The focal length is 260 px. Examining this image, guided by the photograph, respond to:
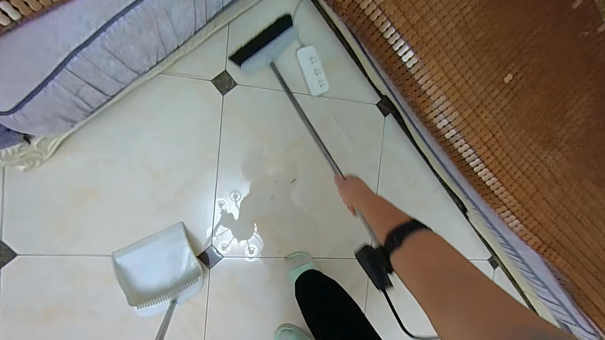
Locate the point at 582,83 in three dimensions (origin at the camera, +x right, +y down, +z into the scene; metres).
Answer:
(0.791, -0.245, 0.722)

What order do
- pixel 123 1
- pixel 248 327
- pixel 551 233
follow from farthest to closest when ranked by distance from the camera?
pixel 248 327 > pixel 551 233 > pixel 123 1

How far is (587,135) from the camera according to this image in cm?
72.1

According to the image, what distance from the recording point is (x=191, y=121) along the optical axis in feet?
2.74

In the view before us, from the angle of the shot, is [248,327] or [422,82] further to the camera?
[248,327]

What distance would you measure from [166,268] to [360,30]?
0.91 metres

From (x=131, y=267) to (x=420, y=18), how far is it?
106.4 cm

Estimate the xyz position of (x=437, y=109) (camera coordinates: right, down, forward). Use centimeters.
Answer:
(34.5, -15.5, 65.1)

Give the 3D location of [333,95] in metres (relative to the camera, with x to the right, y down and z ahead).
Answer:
(0.113, -0.274, 0.936)

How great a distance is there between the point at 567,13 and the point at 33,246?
5.520ft

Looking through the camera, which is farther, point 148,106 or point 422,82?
point 148,106

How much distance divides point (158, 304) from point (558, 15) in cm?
138.3

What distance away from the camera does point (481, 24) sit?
63.9 cm

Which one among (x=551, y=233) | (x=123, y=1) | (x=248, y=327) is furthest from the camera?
(x=248, y=327)

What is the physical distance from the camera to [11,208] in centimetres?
75.0

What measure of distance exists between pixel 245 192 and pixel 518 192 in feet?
2.67

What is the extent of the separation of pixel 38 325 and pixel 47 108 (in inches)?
28.11

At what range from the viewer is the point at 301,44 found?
0.90 metres

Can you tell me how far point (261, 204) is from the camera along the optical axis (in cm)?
92.1

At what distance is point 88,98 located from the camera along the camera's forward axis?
23.57 inches

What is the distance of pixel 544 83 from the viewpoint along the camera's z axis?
0.69 m

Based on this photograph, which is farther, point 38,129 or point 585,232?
point 585,232

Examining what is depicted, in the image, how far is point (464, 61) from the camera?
63.6 cm
